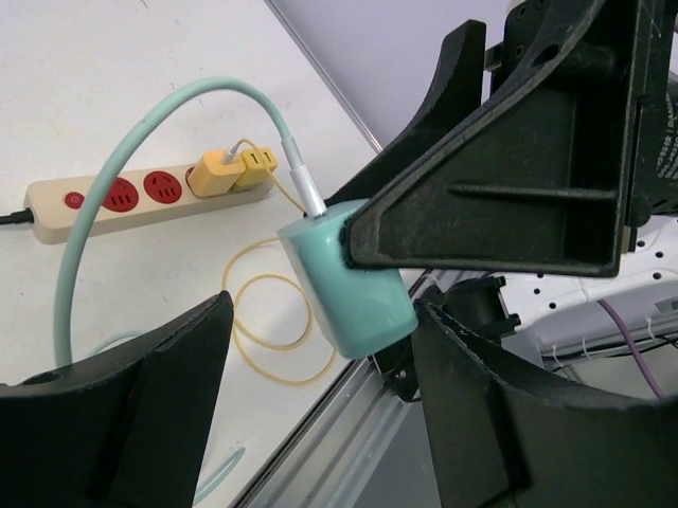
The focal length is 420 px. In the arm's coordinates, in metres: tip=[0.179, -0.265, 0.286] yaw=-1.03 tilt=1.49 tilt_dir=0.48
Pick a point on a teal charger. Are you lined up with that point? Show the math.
Teal charger: pixel (363, 311)
Where the gripper would land if it went straight down: (321, 305)
Gap right in the picture: about -0.004 m
Gap up in the picture: about -0.015 m
Picture right, in the arm's axes = (cos(yaw), sin(yaw)) = (cos(-1.03), sin(-1.03)) = (0.515, -0.857)
Picture up, in the arm's axes = (-sin(yaw), cos(yaw)) = (0.857, 0.515)
Move = gap right * picture right + gap up * picture up = -0.004 * (0.515, -0.857) + (-0.015) * (0.857, 0.515) = (-0.015, -0.004) m
New position = tip + move = (0.179, -0.265) + (-0.015, -0.004) = (0.164, -0.269) m
Length of the move = sqrt((-0.015)^2 + (-0.004)^2) = 0.016 m
Lined up (within 0.02 m)? 0.016 < 0.02, so yes
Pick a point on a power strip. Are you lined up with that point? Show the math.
Power strip: pixel (144, 196)
Where the gripper would land if it went straight down: (321, 305)
Gap right in the picture: about -0.046 m
Gap up in the picture: about 0.196 m
Picture right, in the arm's axes = (cos(yaw), sin(yaw)) = (cos(-1.03), sin(-1.03)) = (0.515, -0.857)
Picture up, in the arm's axes = (-sin(yaw), cos(yaw)) = (0.857, 0.515)
Move = gap right * picture right + gap up * picture up = -0.046 * (0.515, -0.857) + 0.196 * (0.857, 0.515) = (0.144, 0.140) m
New position = tip + move = (0.179, -0.265) + (0.144, 0.140) = (0.323, -0.125) m
Length of the move = sqrt(0.144^2 + 0.140^2) = 0.201 m
Lined up (within 0.02 m)? 0.201 >= 0.02, so no
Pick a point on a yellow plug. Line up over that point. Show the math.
Yellow plug: pixel (213, 177)
Where the gripper would land if it went straight down: (321, 305)
Gap right in the picture: about 0.002 m
Gap up in the picture: about 0.215 m
Picture right, in the arm's axes = (cos(yaw), sin(yaw)) = (cos(-1.03), sin(-1.03)) = (0.515, -0.857)
Picture up, in the arm's axes = (-sin(yaw), cos(yaw)) = (0.857, 0.515)
Move = gap right * picture right + gap up * picture up = 0.002 * (0.515, -0.857) + 0.215 * (0.857, 0.515) = (0.185, 0.109) m
New position = tip + move = (0.179, -0.265) + (0.185, 0.109) = (0.364, -0.156) m
Length of the move = sqrt(0.185^2 + 0.109^2) = 0.215 m
Lined up before the move (within 0.02 m)? 0.215 >= 0.02, so no
